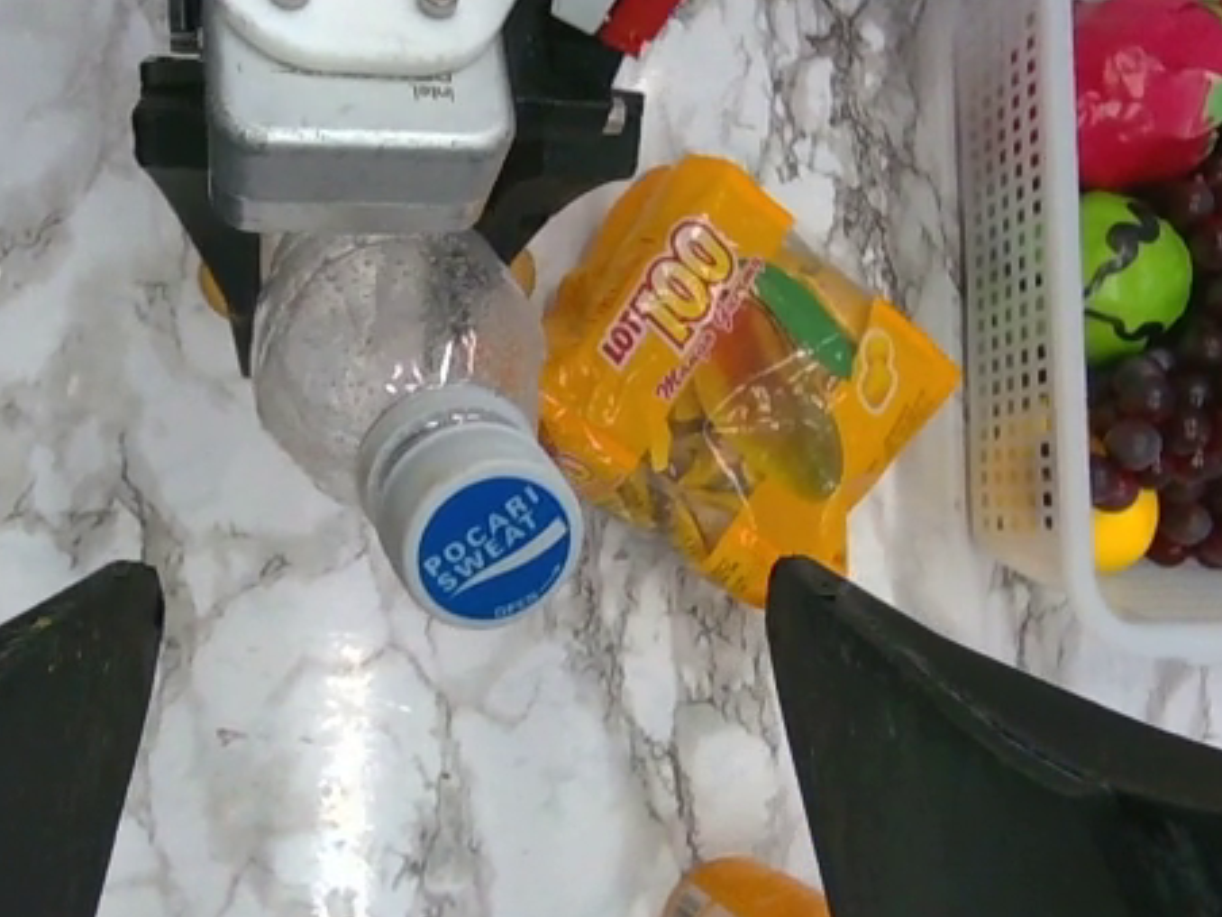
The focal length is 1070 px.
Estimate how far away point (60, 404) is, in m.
0.413
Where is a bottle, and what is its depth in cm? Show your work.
Pixel: (396, 344)
Opposite edges: (291, 452), (537, 399)
Size in pixels = √((537 − 291)² + (452 − 399)²) = 252 px
Physical size ≈ 4.8 cm
Depth = focal length × physical size ÷ size in pixels = 1070 × 4.8 ÷ 252 = 20.4 cm
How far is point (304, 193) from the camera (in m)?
0.149
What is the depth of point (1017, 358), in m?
0.470
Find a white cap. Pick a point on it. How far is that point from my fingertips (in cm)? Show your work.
Where the fingertips would meet: pixel (458, 587), depth ≈ 14.9 cm
White cap: pixel (479, 523), depth ≈ 16.0 cm
Ahead = object depth − fingertip depth = 16.0 − 14.9 = 1.1 cm
Right of the fingertips ≈ 0.3 cm
Down from the fingertips ≈ -0.8 cm
Distance = √(ahead² + right² + down²) = √(1.1² + 0.3² + (-0.8)²) = 1.4 cm
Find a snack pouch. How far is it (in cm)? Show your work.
Pixel: (731, 393)
Opposite edges: (571, 275), (880, 474)
Size in pixels = √((880 − 571)² + (474 − 275)²) = 368 px
Physical size ≈ 15.1 cm
Depth = focal length × physical size ÷ size in pixels = 1070 × 15.1 ÷ 368 = 43.9 cm
